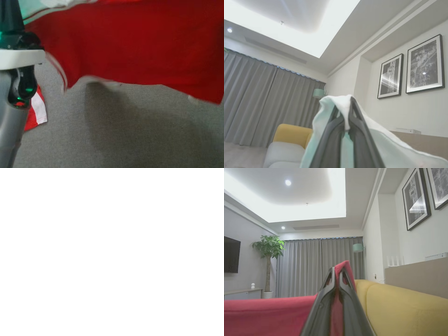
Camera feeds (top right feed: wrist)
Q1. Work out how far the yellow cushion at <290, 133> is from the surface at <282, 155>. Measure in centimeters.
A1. 103

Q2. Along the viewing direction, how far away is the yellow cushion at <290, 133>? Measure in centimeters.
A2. 253

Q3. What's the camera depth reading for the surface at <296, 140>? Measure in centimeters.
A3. 251

